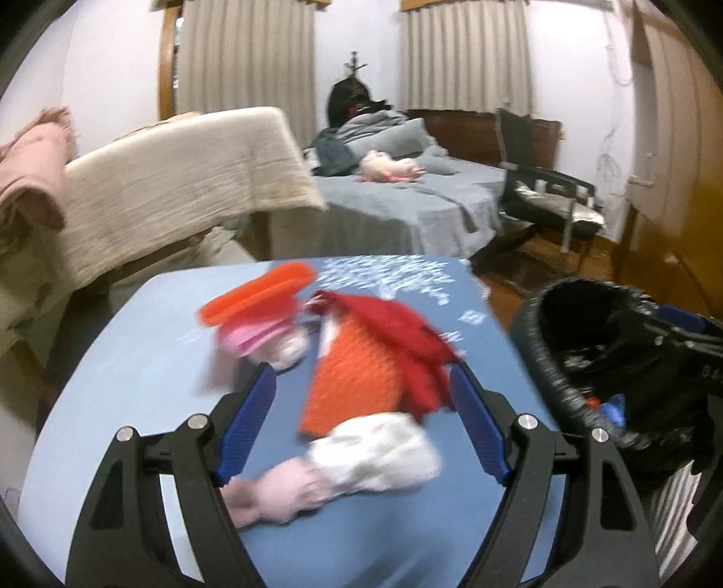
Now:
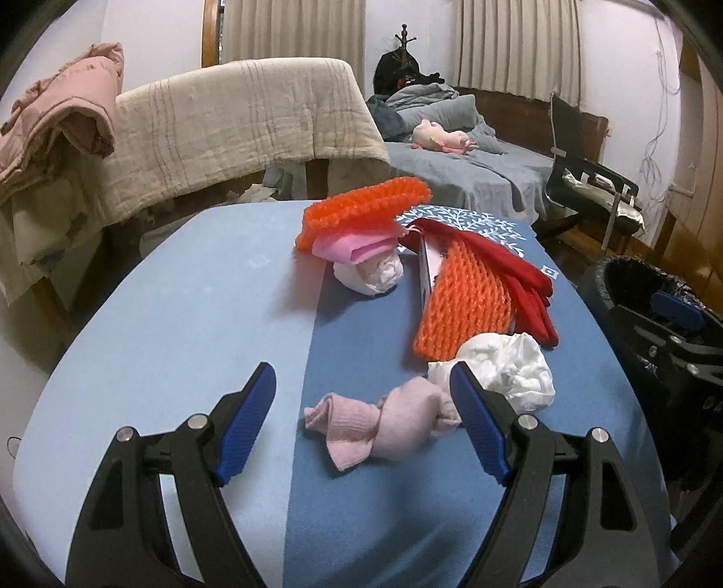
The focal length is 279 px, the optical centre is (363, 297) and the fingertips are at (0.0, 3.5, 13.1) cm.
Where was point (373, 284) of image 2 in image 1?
[276, 362]
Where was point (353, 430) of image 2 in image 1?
[236, 501]
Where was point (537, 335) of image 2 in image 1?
[421, 410]
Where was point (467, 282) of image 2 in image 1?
[351, 362]
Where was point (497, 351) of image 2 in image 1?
[360, 438]
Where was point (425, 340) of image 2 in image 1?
[309, 421]
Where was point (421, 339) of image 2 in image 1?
[305, 420]
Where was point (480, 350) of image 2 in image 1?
[345, 437]
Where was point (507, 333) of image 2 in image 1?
[390, 410]
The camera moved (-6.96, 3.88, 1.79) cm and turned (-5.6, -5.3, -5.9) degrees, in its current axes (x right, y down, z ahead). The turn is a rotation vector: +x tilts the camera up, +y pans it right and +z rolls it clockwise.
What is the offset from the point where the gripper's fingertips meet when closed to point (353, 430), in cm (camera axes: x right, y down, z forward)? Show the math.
Match in image 1: (236, 501)
Lens distortion: too large to triangulate
Depth by eye ≈ 12.0 cm
Right of the camera ≈ -0.5 cm
Down from the camera ≈ 6.2 cm
Offset = (right, down, depth) - fingertips = (-0.5, 6.2, 12.0) - (0.0, 3.5, 13.1) = (-0.5, 2.7, -1.1) cm
Would closing now pinch that exact spot? no
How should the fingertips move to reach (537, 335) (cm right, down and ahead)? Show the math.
Match in image 1: (421, 410)
Lens distortion: too large to triangulate
Depth by eye ≈ 16.7 cm
Right of the camera ≈ 12.2 cm
Down from the camera ≈ 2.7 cm
Offset = (right, down, depth) - fingertips = (12.2, 2.7, 16.7) - (0.0, 3.5, 13.1) = (12.2, -0.8, 3.6) cm
Would closing now pinch that exact spot? no
